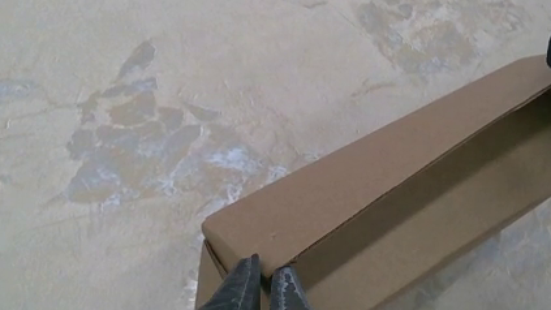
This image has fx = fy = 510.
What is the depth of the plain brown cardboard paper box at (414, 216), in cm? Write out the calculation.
Physical size ≈ 5.7 cm
Opposite edges: (373, 133), (439, 264)
Size in the image = √((439 − 373)² + (264 − 133)²) = 147 px
Distance = focal length × physical size / size in the image = 510 × 5.7 / 147 = 19.8 cm
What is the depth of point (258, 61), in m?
0.33
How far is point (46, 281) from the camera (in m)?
0.24
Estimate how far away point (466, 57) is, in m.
0.37
